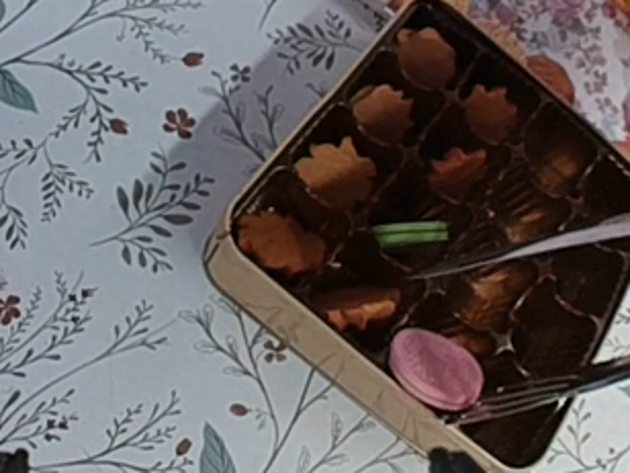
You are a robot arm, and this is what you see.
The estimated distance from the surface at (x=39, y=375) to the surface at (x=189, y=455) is 3.0 inches.
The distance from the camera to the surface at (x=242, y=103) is 14.3 inches.
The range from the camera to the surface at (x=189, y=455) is 12.1 inches.
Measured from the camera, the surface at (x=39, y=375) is 11.7 inches away.
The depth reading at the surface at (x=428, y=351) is 11.7 inches.
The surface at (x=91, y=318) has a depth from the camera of 12.2 inches.
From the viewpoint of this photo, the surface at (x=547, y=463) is 14.0 inches away.
